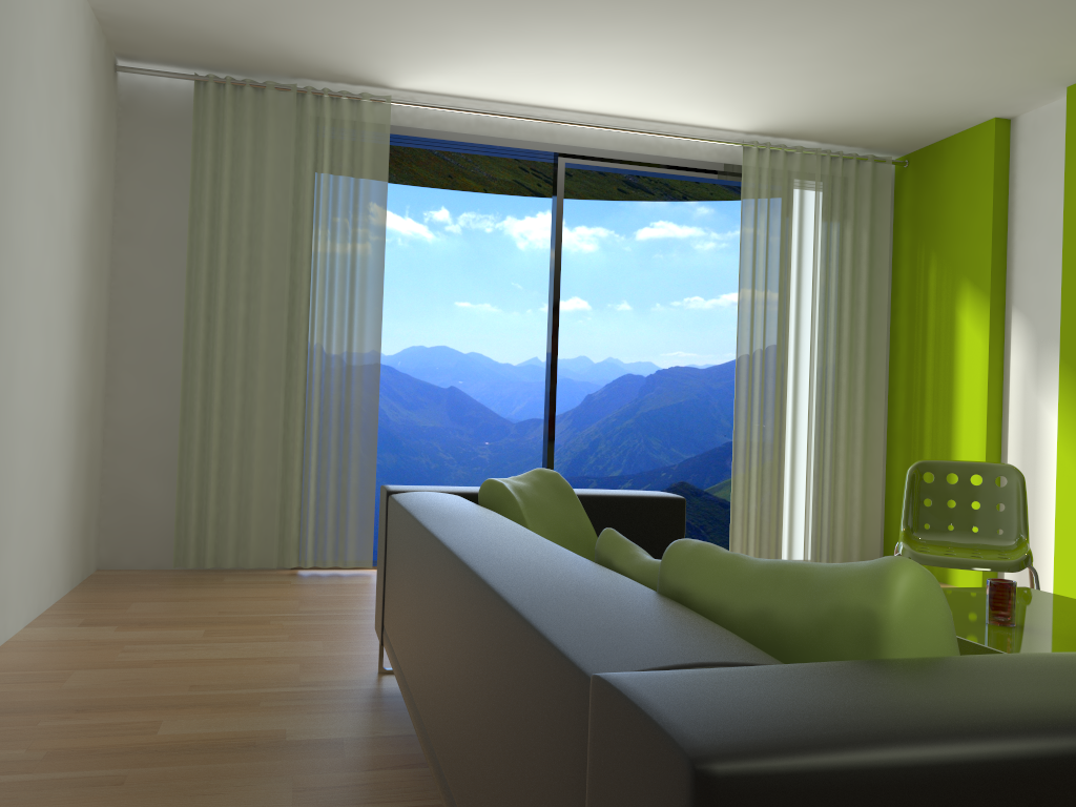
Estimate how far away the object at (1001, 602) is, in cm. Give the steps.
Endpoints: (1002, 578), (1000, 626)
Physical size ≈ 13.3 cm
Apparent size = √((1002 - 1000)² + (626 - 578)²) = 48 px
Focal length ≈ 930 px
Distance = focal length × physical size / apparent size = 930 × 13.3 / 48 = 257.7 cm
